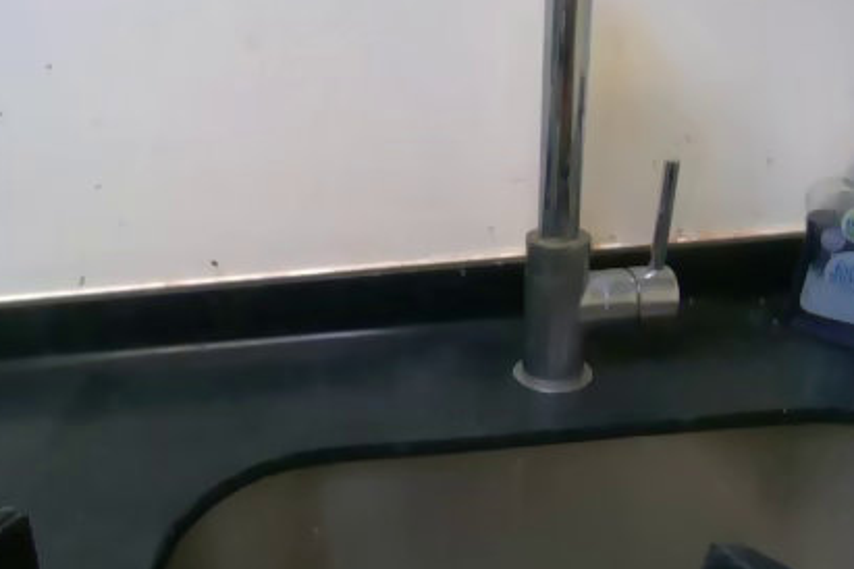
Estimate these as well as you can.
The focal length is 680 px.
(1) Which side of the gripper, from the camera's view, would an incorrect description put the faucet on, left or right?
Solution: left
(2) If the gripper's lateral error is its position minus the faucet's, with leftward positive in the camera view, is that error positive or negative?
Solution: positive
